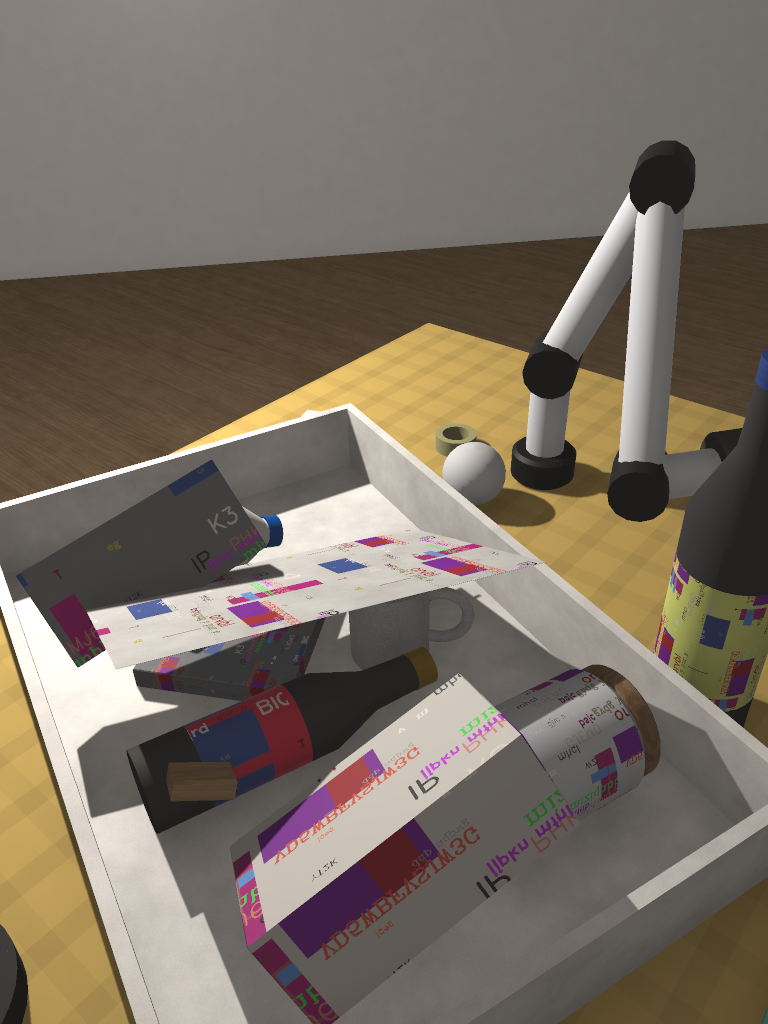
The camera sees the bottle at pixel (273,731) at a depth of 59 centimeters.
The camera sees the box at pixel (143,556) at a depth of 65 centimeters.
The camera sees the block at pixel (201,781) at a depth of 54 centimeters.
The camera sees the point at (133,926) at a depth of 53 centimeters.
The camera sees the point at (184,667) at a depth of 69 centimeters.
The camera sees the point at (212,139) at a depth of 348 centimeters.
